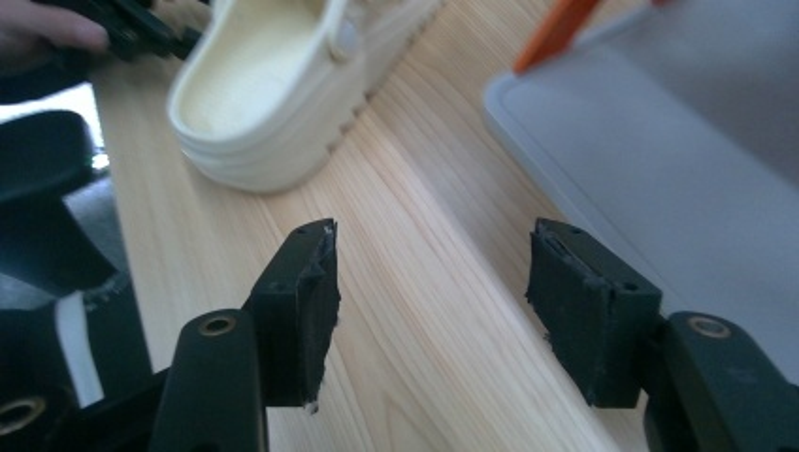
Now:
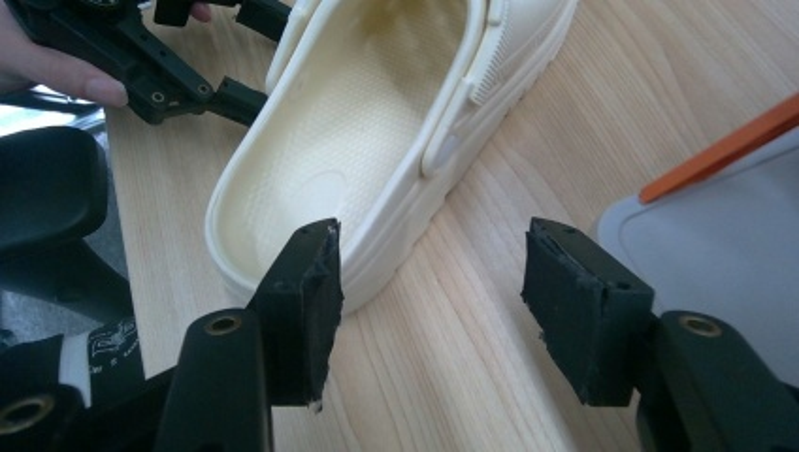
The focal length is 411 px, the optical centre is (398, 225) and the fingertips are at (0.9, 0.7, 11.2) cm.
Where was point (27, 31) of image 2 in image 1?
out of view
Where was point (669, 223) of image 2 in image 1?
[544, 89]
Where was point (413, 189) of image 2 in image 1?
[326, 70]
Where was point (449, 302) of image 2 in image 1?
[387, 187]
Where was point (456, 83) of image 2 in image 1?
out of view
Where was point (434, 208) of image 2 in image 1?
[354, 100]
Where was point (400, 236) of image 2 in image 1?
[321, 115]
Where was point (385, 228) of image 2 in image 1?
[302, 99]
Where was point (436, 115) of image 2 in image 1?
[333, 5]
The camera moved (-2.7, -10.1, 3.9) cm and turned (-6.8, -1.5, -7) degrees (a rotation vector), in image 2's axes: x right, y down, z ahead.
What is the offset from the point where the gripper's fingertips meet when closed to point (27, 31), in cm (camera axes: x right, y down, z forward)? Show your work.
In image 1: out of view, so can't triangulate
Depth ≈ 18.2 cm
Right of the camera ≈ -16.6 cm
Down from the camera ≈ -8.7 cm
From the fingertips = (right, down, depth) − fingertips = (-16.6, -8.7, 18.2) − (0.9, 0.7, 11.2) = (-17.5, -9.4, 7.0) cm
Is that point where the fingertips would close? no
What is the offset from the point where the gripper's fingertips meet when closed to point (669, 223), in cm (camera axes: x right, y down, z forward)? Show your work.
In image 1: (544, 89)
Lens distortion: small
Without the rotation = (544, 89) rotated by (6.8, 1.5, 7) degrees = (583, 52)
Parallax in y = 52 − 223 = -171 px
Pixels from centre = 52 − 225 = -173 px
Depth = (focal length × move down − pixels from centre × move ahead) ÷ parallax = (411 × (-10.1) − (-173) × 3.9) ÷ (-171) = (-4151.1 − (-674.7)) ÷ (-171) = -3476.4 ÷ (-171) = 20.3 cm
Right of the camera = (x − centre x) × depth ÷ focal length = (669 − 398) × 20.3 ÷ 411 = 13.4 cm
Down from the camera = (y − centre y) × depth ÷ focal length = (223 − 225) × 20.3 ÷ 411 = -0.1 cm
From the fingertips = (right, down, depth) − fingertips = (13.4, -0.1, 20.3) − (0.9, 0.7, 11.2) = (12.5, -0.8, 9.1) cm
Is that point where the fingertips would close? no
